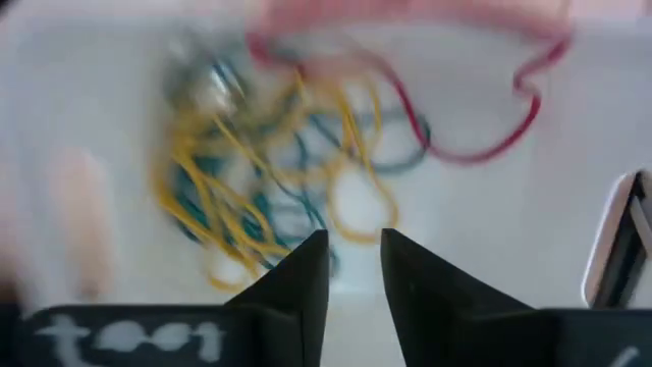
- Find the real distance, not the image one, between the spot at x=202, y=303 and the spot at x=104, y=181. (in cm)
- About 8.7cm, straight-line.
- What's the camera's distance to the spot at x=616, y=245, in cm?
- Looks like 18.0cm.
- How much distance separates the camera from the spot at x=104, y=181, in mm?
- About 175mm from the camera.
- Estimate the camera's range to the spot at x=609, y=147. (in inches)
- 6.5in, roughly.
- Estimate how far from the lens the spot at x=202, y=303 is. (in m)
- It's 0.195m away.
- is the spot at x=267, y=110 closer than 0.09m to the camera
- Nope.
